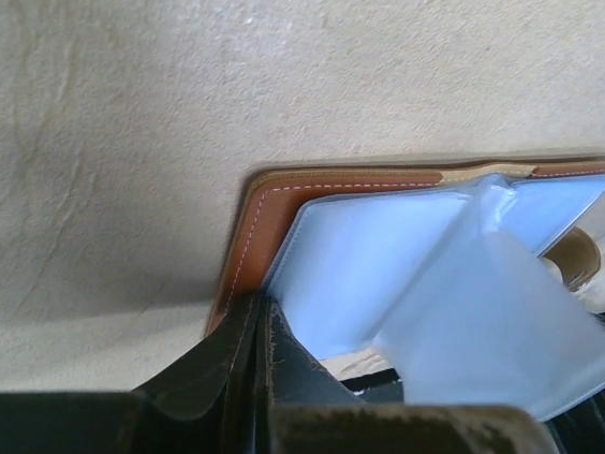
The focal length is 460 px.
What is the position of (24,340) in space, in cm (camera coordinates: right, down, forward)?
(-7.5, 3.1, 12.0)

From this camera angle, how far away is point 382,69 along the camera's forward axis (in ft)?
0.344

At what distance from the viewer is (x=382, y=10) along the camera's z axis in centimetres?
9.4

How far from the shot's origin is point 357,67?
4.00 inches

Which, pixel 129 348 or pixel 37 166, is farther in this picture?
pixel 129 348

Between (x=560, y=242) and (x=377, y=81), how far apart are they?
152mm

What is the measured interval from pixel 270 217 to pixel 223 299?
0.118ft

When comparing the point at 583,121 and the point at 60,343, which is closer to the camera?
the point at 60,343

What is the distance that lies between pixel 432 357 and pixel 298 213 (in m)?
0.089

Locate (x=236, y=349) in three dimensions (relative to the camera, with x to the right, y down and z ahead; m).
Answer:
(-0.014, 0.025, 0.095)

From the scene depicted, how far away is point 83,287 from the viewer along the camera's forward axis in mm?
115

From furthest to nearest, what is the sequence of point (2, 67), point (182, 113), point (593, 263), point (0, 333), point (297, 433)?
point (593, 263) > point (0, 333) > point (182, 113) > point (2, 67) > point (297, 433)

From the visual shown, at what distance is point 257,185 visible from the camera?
11.3 centimetres

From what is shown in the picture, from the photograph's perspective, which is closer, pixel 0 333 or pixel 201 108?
pixel 201 108

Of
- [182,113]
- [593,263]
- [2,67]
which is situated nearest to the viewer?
[2,67]

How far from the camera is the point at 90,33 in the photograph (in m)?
0.073

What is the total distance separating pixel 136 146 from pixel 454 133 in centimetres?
8.8

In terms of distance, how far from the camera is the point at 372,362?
25.7 cm

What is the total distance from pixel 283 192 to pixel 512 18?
68 mm

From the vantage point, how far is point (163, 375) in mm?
81

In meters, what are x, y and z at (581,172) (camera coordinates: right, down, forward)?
(0.106, -0.021, 0.179)

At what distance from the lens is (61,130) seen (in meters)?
0.083

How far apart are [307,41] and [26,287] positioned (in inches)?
3.38
